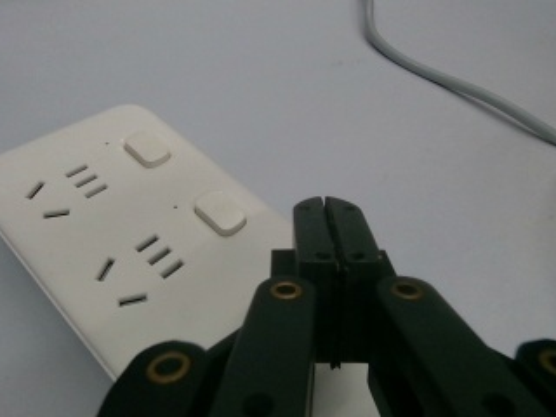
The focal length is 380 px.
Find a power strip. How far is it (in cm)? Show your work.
Position in the image: (139, 235)
Edge pixels: (47, 294), (213, 164)
Span in the image = sqrt((213 - 47)**2 + (294 - 164)**2) = 211 px
True span ~ 7.0 cm
Distance from the camera = focal length * true span / span in the image = 380 * 7.0 / 211 = 12.6 cm
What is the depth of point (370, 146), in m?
0.210
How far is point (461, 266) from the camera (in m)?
0.167
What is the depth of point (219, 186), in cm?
14.0
